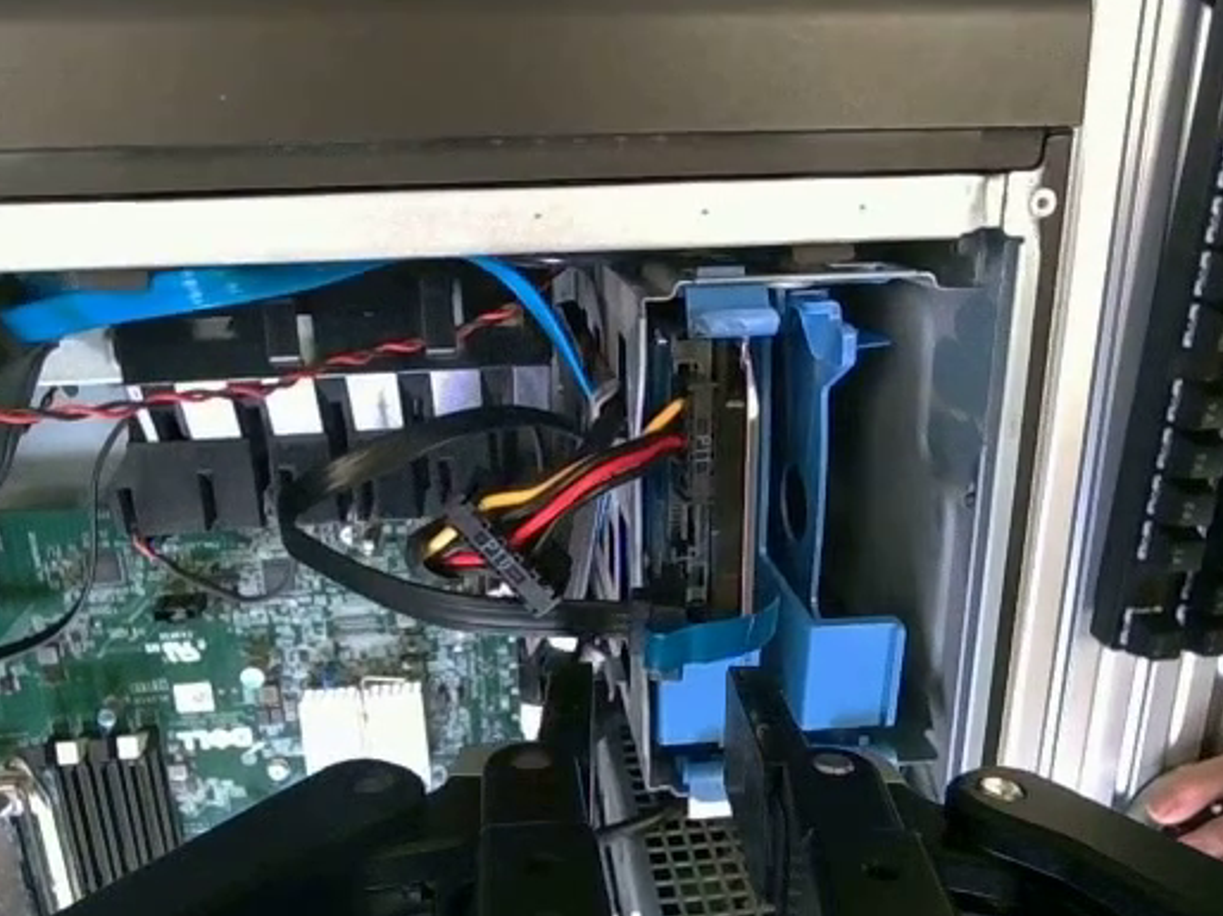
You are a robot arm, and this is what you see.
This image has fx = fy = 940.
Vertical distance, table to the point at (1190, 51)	0 cm.
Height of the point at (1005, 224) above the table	17 cm.
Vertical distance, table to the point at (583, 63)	17 cm.
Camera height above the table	33 cm.
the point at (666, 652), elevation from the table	16 cm.
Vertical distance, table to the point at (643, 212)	17 cm.
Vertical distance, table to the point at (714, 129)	17 cm.
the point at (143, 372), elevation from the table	11 cm.
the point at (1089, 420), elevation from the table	0 cm.
